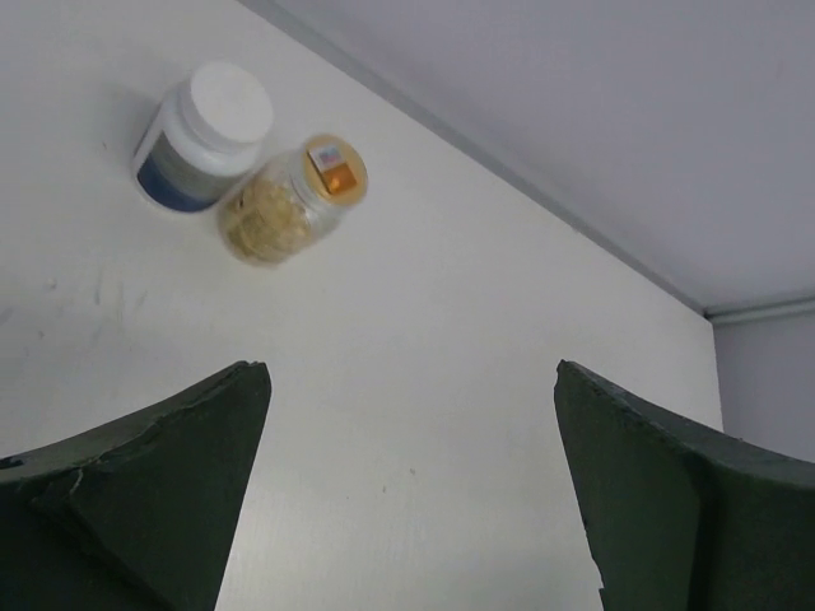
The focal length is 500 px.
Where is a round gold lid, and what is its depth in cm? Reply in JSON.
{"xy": [335, 172], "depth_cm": 24.2}
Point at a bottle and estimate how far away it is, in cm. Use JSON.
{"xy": [201, 143], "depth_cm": 23.3}
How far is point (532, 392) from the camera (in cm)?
46.6
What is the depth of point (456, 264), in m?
0.432
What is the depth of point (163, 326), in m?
0.269
